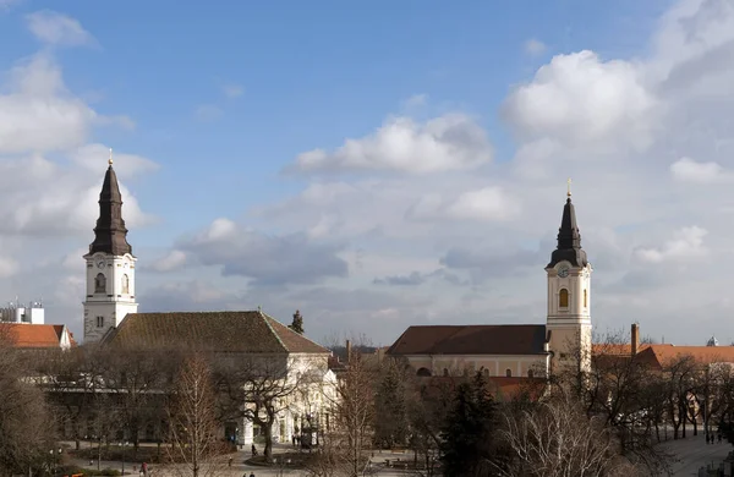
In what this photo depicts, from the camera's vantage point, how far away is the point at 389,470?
52.0 meters

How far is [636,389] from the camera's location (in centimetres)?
4522

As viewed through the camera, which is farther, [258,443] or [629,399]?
[258,443]

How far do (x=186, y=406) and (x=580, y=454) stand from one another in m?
19.6

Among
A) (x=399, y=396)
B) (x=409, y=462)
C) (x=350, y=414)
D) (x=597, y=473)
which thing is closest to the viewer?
(x=597, y=473)

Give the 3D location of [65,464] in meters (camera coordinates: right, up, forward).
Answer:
(-15.15, -11.34, 47.50)

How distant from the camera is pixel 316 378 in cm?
6175

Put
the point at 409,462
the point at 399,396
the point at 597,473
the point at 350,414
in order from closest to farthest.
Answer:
the point at 597,473 < the point at 350,414 < the point at 409,462 < the point at 399,396

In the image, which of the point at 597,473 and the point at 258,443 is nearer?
the point at 597,473

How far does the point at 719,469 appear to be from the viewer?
4859 centimetres

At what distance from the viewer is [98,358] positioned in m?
60.8

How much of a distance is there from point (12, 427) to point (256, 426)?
2486 centimetres

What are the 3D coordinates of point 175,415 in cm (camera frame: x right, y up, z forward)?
(-989, -913, 4884)

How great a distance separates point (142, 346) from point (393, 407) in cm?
1737

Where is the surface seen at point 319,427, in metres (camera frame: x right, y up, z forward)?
(-2.79, -11.21, 56.06)

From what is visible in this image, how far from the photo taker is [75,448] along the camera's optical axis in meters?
58.4

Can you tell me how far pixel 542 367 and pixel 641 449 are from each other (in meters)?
34.8

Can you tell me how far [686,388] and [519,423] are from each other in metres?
47.4

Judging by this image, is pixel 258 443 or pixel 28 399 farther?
pixel 258 443

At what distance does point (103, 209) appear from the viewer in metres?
75.2

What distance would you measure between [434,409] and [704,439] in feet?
102

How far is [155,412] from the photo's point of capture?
5566 cm

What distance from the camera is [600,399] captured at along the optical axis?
44.1 meters
